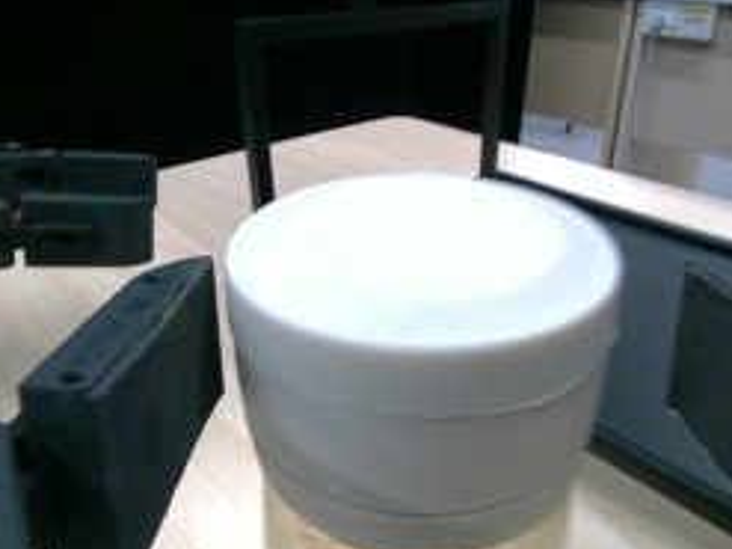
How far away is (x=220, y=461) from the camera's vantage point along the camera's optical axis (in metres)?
0.264

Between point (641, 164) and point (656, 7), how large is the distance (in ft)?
1.336

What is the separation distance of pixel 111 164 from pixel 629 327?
0.272 metres

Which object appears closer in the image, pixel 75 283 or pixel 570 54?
pixel 75 283

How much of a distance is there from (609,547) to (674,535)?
0.026 m

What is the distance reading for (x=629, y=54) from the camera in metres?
1.507

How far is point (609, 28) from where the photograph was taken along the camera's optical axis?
1.533m

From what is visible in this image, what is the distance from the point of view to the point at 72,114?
1.101m

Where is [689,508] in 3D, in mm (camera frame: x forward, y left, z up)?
(242, -122, -88)

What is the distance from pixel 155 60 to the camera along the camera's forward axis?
116.4cm

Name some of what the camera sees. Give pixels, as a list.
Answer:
- jar [422,342]

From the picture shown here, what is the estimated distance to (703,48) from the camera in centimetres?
137.1

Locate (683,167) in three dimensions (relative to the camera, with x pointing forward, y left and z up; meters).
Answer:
(1.615, -0.814, 0.274)

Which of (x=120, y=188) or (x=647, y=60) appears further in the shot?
(x=647, y=60)

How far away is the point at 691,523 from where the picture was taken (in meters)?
0.237

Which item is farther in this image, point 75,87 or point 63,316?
point 75,87

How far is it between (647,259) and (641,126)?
1.305 metres

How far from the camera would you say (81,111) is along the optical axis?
1.110 meters
